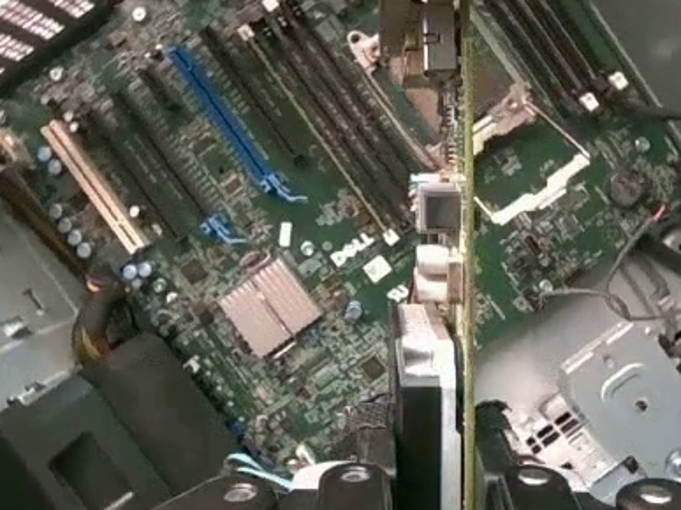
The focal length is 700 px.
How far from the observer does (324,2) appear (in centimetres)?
39.4

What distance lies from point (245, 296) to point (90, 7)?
182 millimetres

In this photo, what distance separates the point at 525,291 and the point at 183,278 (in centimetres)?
20.0

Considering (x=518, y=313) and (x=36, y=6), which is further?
(x=518, y=313)

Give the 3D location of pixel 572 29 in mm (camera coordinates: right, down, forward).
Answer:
(134, -131, 385)

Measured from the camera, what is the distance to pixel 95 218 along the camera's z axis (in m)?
0.41

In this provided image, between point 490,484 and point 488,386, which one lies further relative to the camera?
point 488,386

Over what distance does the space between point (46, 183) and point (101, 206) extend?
40 millimetres

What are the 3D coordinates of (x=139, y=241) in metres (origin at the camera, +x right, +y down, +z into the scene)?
(-0.111, -0.008, 0.395)

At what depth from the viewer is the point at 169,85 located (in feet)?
1.32

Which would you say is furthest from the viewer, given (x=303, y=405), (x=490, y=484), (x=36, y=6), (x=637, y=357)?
(x=303, y=405)

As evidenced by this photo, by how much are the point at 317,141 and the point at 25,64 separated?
0.17 m

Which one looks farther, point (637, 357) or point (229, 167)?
point (229, 167)

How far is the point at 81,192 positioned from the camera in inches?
15.99

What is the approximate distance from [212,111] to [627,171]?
0.795 feet

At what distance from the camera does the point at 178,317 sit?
41.4cm

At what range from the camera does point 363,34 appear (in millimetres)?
395

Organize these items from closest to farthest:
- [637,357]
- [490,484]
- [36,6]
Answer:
[490,484] < [637,357] < [36,6]

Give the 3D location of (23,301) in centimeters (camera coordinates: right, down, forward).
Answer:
(-15.3, 2.2, 34.7)

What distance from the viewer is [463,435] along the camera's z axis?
5.11 inches

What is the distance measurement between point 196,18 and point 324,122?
95 millimetres

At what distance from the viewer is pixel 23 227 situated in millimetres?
394

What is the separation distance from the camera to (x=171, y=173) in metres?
0.40
